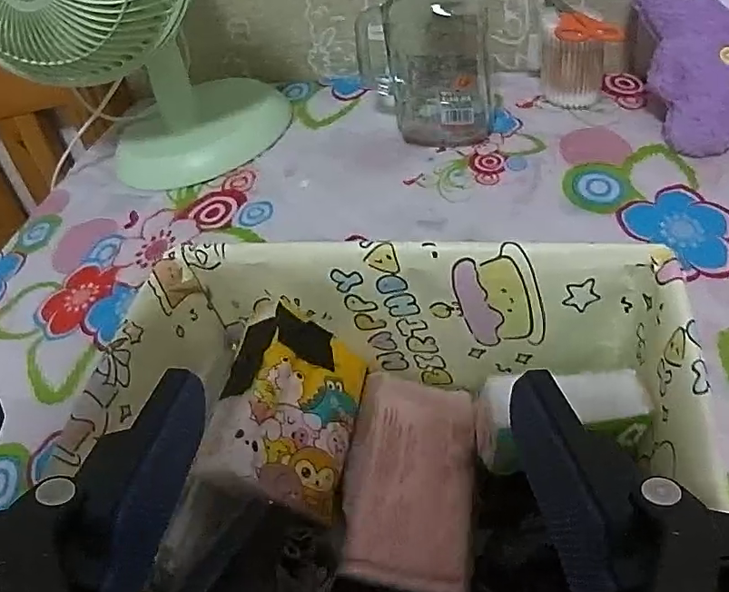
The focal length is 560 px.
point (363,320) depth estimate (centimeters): 21.5
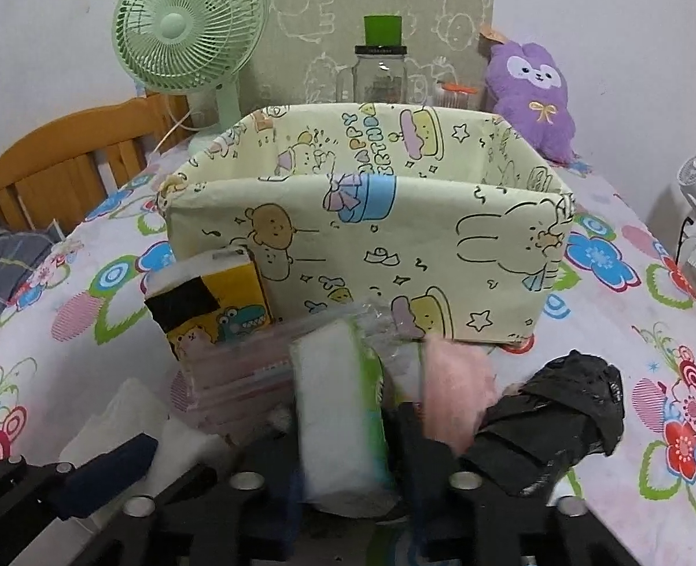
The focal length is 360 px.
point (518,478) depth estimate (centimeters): 9.0
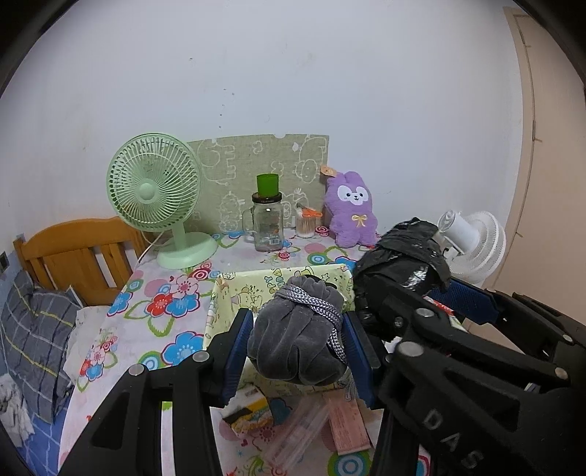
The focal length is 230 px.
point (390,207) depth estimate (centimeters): 71.4
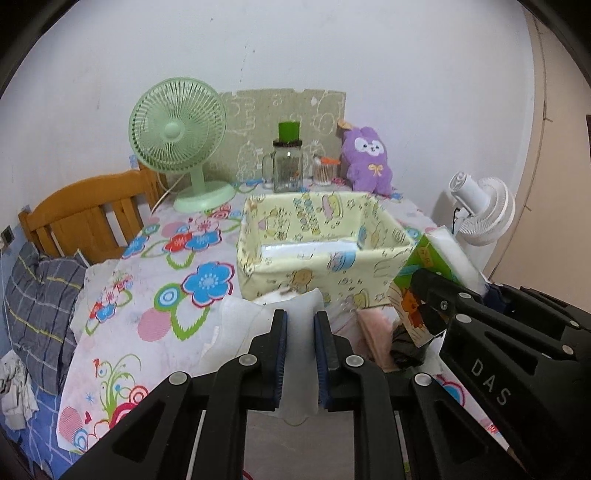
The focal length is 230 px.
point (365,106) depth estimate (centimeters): 55.7
